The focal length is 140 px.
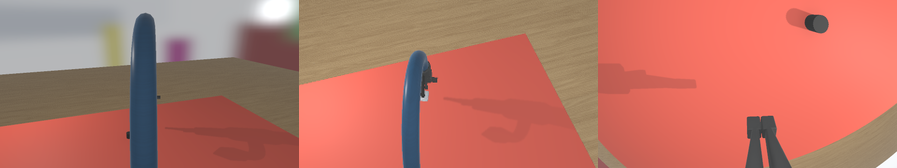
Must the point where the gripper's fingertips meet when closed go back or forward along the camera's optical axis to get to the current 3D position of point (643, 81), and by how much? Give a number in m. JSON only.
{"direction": "forward", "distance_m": 0.044}

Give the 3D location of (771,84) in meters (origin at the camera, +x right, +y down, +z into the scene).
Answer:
(0.027, 0.001, 0.159)

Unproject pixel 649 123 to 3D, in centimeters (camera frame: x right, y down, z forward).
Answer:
(-15.9, 6.5, 18.3)

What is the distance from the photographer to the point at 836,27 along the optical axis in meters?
0.129

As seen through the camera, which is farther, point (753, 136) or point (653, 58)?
point (653, 58)

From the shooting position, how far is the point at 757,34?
133 mm

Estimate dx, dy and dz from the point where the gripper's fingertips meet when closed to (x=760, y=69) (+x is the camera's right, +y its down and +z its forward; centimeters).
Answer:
(0.5, -4.4, 4.4)

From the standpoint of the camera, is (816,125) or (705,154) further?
(705,154)

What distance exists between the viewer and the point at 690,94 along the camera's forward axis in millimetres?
161

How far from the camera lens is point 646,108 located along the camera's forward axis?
0.169m

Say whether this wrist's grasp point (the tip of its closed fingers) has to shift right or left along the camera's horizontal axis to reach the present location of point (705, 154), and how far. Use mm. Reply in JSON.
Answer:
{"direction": "left", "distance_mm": 82}

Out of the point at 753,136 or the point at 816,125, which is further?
the point at 816,125

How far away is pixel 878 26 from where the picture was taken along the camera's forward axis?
12.4 cm

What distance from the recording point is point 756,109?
0.174 m

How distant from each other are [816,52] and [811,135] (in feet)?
0.453

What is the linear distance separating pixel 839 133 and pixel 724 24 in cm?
25.7

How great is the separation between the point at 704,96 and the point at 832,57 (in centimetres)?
16.0

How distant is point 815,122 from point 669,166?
0.311 m

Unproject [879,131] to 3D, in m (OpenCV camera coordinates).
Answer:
(2.076, 0.746, 1.433)

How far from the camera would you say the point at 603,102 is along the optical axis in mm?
164

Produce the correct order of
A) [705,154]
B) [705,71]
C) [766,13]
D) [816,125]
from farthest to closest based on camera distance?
[705,154]
[816,125]
[705,71]
[766,13]

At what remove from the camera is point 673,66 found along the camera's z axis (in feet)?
0.472

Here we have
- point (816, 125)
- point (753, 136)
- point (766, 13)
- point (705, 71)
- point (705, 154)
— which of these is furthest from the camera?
point (705, 154)

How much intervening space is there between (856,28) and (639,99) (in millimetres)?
308

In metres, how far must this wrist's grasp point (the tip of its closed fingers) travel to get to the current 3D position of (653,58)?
0.137

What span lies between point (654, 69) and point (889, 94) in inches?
15.86

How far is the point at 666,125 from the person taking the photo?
0.605ft
